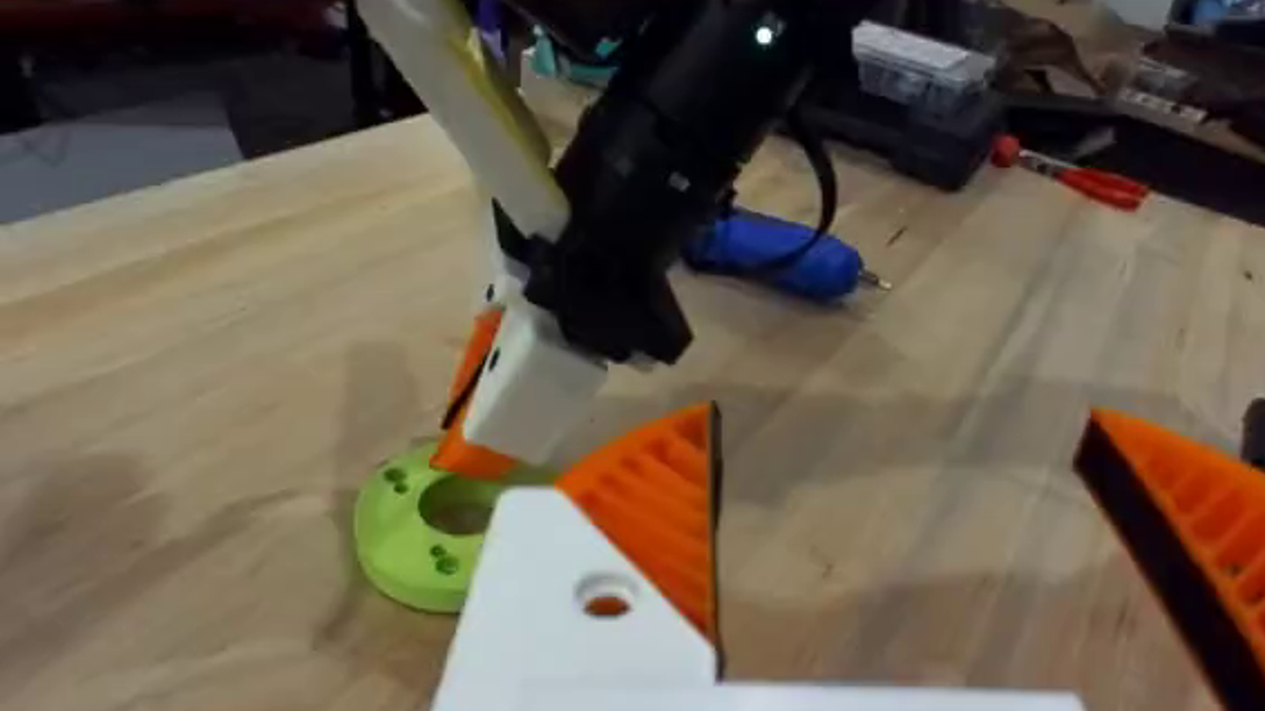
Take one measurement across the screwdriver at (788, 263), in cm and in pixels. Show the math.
True size ≈ 4.5 cm
Edges: (782, 290), (799, 225)
Apparent size = sqrt((799 - 782)^2 + (290 - 225)^2) = 67 px
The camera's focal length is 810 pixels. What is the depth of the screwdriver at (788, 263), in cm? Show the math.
Distance from the camera = focal length * true size / apparent size = 810 * 4.5 / 67 = 54.4 cm
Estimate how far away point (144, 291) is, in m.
0.47
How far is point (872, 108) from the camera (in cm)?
79.7
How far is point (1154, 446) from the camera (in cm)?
16.5
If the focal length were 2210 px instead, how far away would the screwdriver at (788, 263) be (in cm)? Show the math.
Distance from the camera = focal length * true size / apparent size = 2210 * 4.5 / 67 = 148.4 cm
